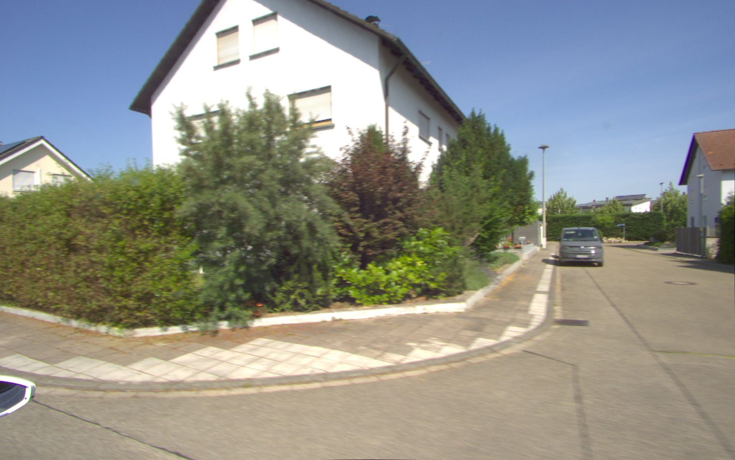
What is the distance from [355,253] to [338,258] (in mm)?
688

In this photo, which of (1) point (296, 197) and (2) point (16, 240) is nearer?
(1) point (296, 197)

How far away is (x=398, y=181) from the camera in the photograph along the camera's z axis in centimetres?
749

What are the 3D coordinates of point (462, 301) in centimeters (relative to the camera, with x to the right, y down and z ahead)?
(184, 121, 729)

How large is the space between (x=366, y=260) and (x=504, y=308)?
298cm

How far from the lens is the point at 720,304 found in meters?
8.08

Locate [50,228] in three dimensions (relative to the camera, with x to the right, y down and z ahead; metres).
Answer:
(-4.94, -0.12, 5.85)

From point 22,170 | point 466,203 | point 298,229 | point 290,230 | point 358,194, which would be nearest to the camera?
point 298,229

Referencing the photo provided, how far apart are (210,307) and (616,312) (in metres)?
7.64

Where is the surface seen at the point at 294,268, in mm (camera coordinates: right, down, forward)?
(-1244, 508, 6411)

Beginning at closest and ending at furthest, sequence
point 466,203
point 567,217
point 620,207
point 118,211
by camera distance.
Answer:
1. point 118,211
2. point 466,203
3. point 567,217
4. point 620,207

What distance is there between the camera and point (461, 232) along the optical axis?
8765mm

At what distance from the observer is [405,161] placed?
7922 mm

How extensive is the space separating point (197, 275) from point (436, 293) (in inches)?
183

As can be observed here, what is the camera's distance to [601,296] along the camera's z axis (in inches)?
373

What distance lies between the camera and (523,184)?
11.8 m

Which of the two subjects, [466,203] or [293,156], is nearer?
[293,156]

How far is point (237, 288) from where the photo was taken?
5703 millimetres

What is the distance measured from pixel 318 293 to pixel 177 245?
7.65ft

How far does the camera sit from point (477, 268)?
928cm

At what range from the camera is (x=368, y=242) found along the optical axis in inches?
287

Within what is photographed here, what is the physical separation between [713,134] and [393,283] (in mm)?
46483

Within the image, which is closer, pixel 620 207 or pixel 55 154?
pixel 55 154
